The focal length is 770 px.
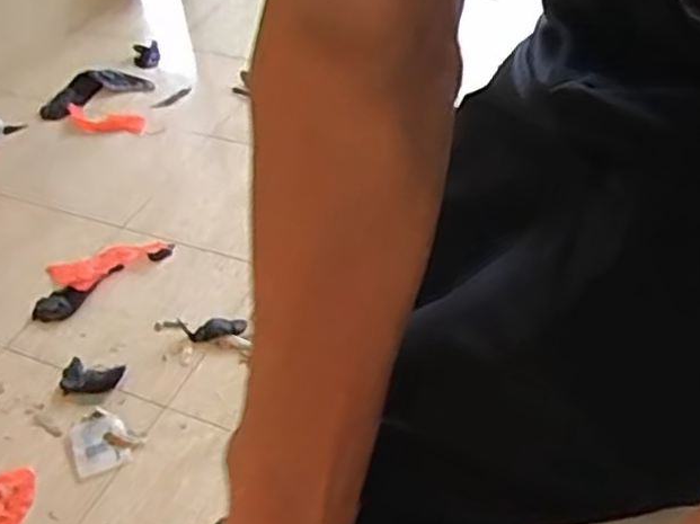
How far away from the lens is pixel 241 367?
44.05 inches

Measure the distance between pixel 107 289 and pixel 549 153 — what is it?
976 millimetres

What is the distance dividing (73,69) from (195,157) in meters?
0.467

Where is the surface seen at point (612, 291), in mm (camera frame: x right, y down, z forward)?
(124, 14, 363)

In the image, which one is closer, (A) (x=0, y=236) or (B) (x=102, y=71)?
(A) (x=0, y=236)

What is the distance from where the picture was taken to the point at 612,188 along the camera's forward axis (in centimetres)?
36.5

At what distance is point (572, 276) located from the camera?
0.369m

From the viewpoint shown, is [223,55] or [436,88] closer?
[436,88]

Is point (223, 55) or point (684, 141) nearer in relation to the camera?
point (684, 141)

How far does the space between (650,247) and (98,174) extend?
4.275ft

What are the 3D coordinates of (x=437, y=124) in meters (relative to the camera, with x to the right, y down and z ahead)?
(0.034, -0.053, 0.298)

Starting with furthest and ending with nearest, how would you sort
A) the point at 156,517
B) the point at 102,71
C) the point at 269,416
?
1. the point at 102,71
2. the point at 156,517
3. the point at 269,416

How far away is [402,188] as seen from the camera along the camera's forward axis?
0.284m

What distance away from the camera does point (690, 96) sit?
1.119ft

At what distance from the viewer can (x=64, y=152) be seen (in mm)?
1542

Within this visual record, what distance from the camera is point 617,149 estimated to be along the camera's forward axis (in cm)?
36.8

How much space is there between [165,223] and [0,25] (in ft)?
2.457

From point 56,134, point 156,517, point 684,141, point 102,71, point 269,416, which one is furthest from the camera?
point 102,71

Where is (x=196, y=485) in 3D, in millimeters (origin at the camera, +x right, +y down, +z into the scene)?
(-193, 281, 973)

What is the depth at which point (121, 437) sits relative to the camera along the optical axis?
102.5 centimetres

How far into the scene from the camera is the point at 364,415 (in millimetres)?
293

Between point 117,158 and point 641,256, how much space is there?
132.3 centimetres

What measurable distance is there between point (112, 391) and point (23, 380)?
0.440ft
